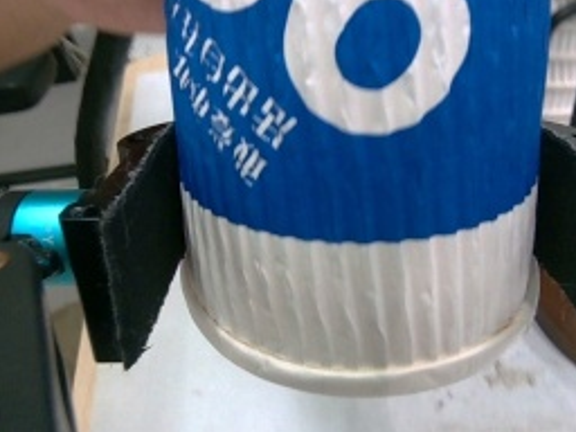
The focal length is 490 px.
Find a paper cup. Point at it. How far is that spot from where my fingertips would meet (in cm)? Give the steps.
Where the fingertips would meet: pixel (353, 207), depth ≈ 11.2 cm
Paper cup: pixel (358, 16), depth ≈ 6.7 cm
Ahead = object depth - fingertip depth = 6.7 - 11.2 = -4.5 cm
Right of the fingertips ≈ -0.3 cm
Down from the fingertips ≈ -2.9 cm
Distance = √(ahead² + right² + down²) = √((-4.5)² + (-0.3)² + (-2.9)²) = 5.4 cm
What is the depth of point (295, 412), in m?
0.20
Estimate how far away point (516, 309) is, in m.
0.09
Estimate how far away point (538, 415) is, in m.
0.20
